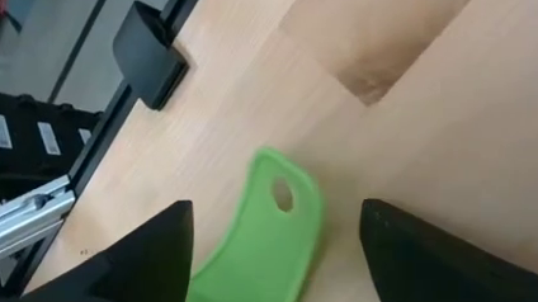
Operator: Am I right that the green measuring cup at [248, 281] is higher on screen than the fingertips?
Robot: no
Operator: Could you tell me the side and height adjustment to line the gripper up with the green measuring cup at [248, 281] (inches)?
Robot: 0.3 left; 1.3 down
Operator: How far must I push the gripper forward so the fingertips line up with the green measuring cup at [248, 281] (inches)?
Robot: 0.5
